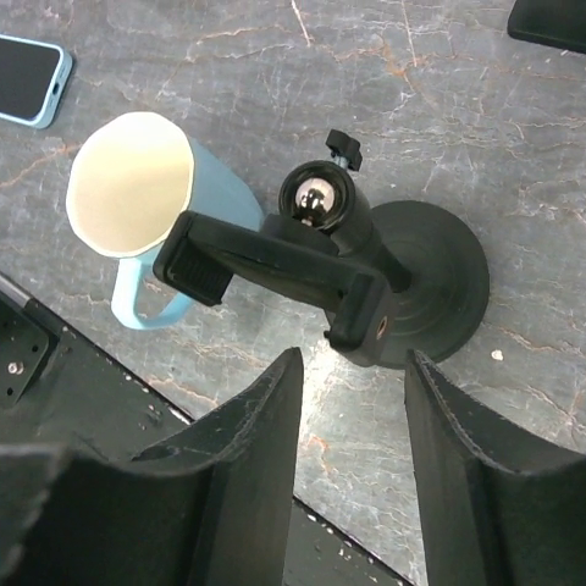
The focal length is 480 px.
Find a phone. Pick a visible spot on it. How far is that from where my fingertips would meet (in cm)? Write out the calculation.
Where the fingertips would meet: at (354, 360), depth ≈ 14.9 cm
Phone: at (18, 73), depth ≈ 43.3 cm
Forward = object depth − fingertip depth = 43.3 − 14.9 = 28.4 cm
Right of the fingertips ≈ -31.1 cm
Down from the fingertips ≈ -22.2 cm
Straight-line distance = √(forward² + right² + down²) = √(28.4² + (-31.1)² + (-22.2)²) = 47.6 cm
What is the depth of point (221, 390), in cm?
34.6
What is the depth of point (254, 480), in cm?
7.8
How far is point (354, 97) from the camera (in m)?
0.356
